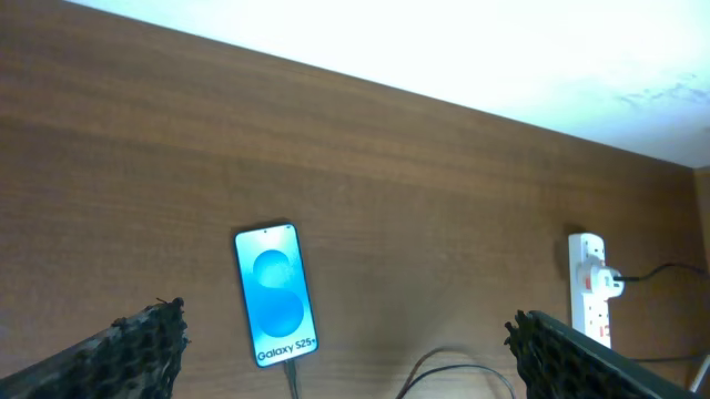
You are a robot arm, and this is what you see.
### Longest visible extent of the phone near column 270, row 262 in m?
Approximately 0.155 metres

### What's the actual width across the phone near column 270, row 262 in m?
Approximately 0.072 metres

### Quick one: depth of the phone near column 270, row 262 in m?
Approximately 0.432 metres

